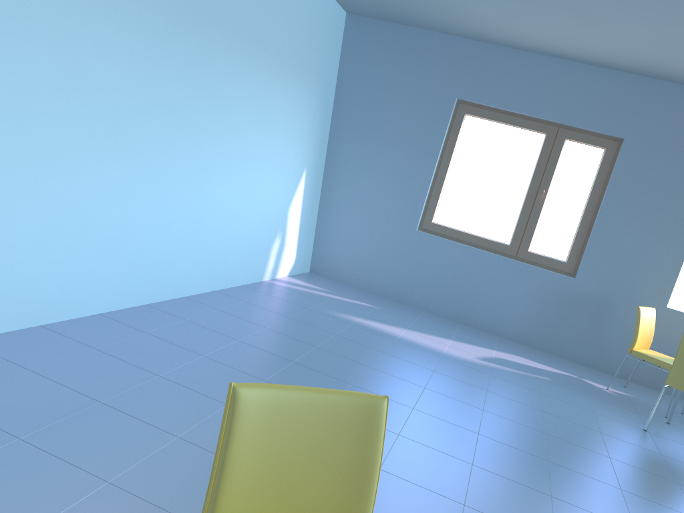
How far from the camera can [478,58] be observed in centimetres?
532

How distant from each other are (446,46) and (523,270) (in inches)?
84.8

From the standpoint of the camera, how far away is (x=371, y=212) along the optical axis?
18.7 ft

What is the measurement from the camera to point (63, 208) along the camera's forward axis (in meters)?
2.75

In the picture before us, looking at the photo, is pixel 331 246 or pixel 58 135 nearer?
pixel 58 135

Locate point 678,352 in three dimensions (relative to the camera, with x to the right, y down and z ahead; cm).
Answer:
(217, 62, 381)

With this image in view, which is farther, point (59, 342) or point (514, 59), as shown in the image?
point (514, 59)

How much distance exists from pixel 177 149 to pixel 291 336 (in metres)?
1.33

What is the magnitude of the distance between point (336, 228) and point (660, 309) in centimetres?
296

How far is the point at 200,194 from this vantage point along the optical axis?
3.74 meters

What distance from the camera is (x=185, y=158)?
3.48 meters

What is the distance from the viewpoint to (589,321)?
5.21 metres

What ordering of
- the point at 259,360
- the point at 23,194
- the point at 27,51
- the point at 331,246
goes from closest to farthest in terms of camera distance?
1. the point at 27,51
2. the point at 23,194
3. the point at 259,360
4. the point at 331,246

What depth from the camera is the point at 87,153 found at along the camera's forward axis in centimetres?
278

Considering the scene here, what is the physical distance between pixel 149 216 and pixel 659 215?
13.5 ft

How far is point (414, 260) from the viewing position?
221 inches

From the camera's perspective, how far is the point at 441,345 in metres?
4.58

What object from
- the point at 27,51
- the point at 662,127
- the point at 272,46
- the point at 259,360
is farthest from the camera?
the point at 662,127

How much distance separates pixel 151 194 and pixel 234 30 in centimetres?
122

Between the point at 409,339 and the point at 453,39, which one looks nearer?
the point at 409,339

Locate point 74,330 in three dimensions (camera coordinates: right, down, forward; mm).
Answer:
(-1306, 364, 2891)

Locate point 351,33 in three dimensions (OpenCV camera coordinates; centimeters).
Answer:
(9, -213, 564)

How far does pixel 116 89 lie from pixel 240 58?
1237mm
